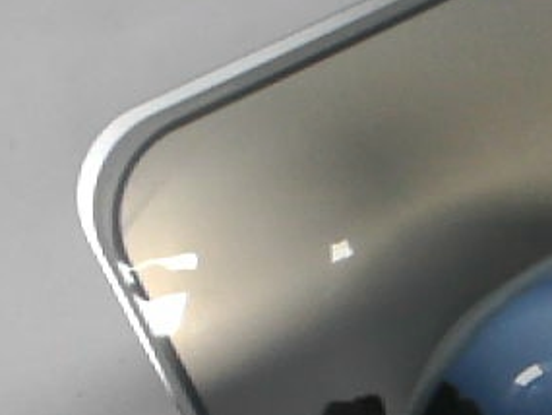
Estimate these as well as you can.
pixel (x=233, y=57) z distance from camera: 0.216 metres
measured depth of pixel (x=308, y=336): 0.179 metres
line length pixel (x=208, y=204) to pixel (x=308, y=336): 0.031 metres
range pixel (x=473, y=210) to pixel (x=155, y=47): 0.082 metres
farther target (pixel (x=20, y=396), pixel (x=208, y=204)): pixel (x=20, y=396)
